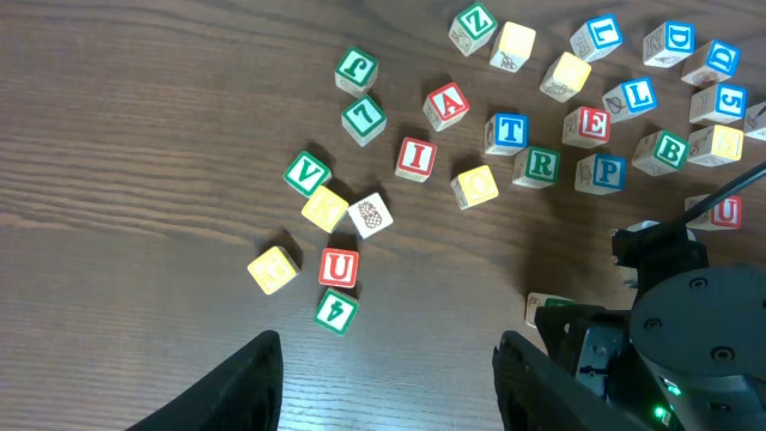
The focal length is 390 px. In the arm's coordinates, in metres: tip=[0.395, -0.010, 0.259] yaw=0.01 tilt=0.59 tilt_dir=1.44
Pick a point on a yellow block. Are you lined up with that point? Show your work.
Yellow block: at (326, 207)
Spot straight below the gripper: (356, 288)
Gap right in the image ≈ -0.028 m
Gap up in the image ≈ 0.069 m
Image right, in the arm's axes = (cos(yaw), sin(yaw)) = (cos(0.01), sin(0.01)) = (1.000, 0.010)
Image up, in the arm's axes = (-sin(yaw), cos(yaw)) = (-0.010, 1.000)
Move = gap right × image right + gap up × image up = -0.028 × (1.000, 0.010) + 0.069 × (-0.010, 1.000) = (-0.029, 0.069) m
Goal = tip + move = (0.395, -0.010) + (-0.029, 0.069) = (0.366, 0.059) m
Distance to move = √((-0.029)² + 0.069²) = 0.075 m
Lined up (within 0.02 m)? 0.075 ≥ 0.02, so no
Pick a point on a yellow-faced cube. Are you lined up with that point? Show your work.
Yellow-faced cube: at (272, 268)
Spot straight below the gripper: (356, 288)
Gap right in the image ≈ -0.072 m
Gap up in the image ≈ 0.018 m
Image right, in the arm's axes = (cos(yaw), sin(yaw)) = (cos(0.01), sin(0.01)) = (1.000, 0.010)
Image up, in the arm's axes = (-sin(yaw), cos(yaw)) = (-0.010, 1.000)
Move = gap right × image right + gap up × image up = -0.072 × (1.000, 0.010) + 0.018 × (-0.010, 1.000) = (-0.072, 0.017) m
Goal = tip + move = (0.395, -0.010) + (-0.072, 0.017) = (0.323, 0.007) m
Distance to move = √((-0.072)² + 0.017²) = 0.074 m
Lined up (within 0.02 m)? 0.074 ≥ 0.02, so no
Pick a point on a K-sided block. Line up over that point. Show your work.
K-sided block: at (628, 101)
Spot straight below the gripper: (356, 288)
Gap right in the image ≈ 0.251 m
Gap up in the image ≈ 0.178 m
Image right, in the arm's axes = (cos(yaw), sin(yaw)) = (cos(0.01), sin(0.01)) = (1.000, 0.010)
Image up, in the arm's axes = (-sin(yaw), cos(yaw)) = (-0.010, 1.000)
Move = gap right × image right + gap up × image up = 0.251 × (1.000, 0.010) + 0.178 × (-0.010, 1.000) = (0.249, 0.181) m
Goal = tip + move = (0.395, -0.010) + (0.249, 0.181) = (0.644, 0.171) m
Distance to move = √(0.249² + 0.181²) = 0.308 m
Already lined up (within 0.02 m)? 0.308 ≥ 0.02, so no
